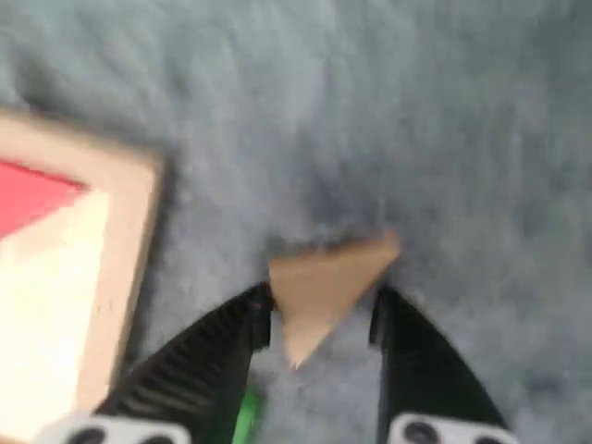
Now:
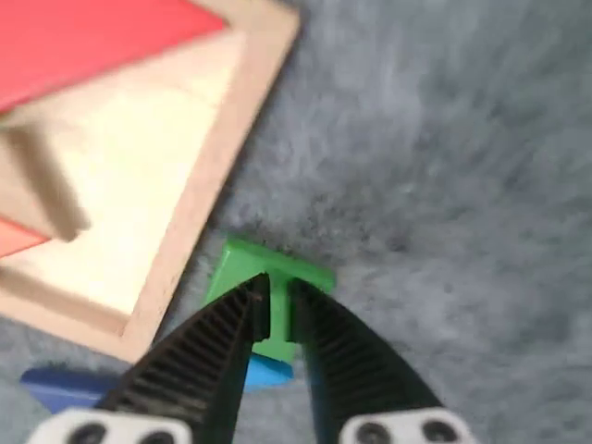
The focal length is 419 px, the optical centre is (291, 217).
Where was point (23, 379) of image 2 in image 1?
out of view
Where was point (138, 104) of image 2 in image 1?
[24, 264]
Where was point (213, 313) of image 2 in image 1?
on the gripper
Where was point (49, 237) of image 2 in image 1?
out of view
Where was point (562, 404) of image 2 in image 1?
out of view
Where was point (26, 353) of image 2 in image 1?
out of view
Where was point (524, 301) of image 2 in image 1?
hidden
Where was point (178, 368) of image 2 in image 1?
on the gripper
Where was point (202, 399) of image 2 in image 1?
on the gripper
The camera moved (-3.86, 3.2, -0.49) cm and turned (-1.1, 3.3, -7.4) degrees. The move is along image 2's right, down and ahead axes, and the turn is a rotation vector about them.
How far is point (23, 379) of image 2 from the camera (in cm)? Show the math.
Match in image 1: out of view, so can't triangulate
Estimated depth ~ 15.1 cm
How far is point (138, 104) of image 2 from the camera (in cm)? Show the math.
Match in image 1: (24, 264)
Lens distortion: small
Corrected for the turn = (24, 264) rotated by (1.1, -3.3, 7.4) degrees = (-14, 220)
Disparity in x = -14 - 138 = -152 px
Pixels from centre = -14 - 291 = -305 px
Depth = (focal length * move right - pixels from centre * move ahead) / disparity = (419 * (-3.86) - (-305) * (-0.49)) / (-152) = (-1617.34 - 149.45) / (-152) = -1766.79 / (-152) = 11.6 cm
